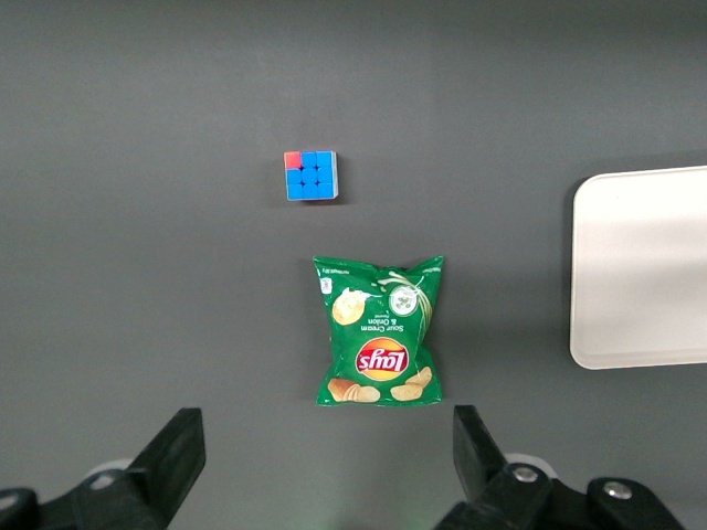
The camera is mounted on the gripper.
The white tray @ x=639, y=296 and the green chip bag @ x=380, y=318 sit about 35.2 cm from each other.
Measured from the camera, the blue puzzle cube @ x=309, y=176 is 49.6 cm away.
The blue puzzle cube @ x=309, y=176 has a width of 6.0 cm.
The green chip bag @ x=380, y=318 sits 53.3 cm from the camera.
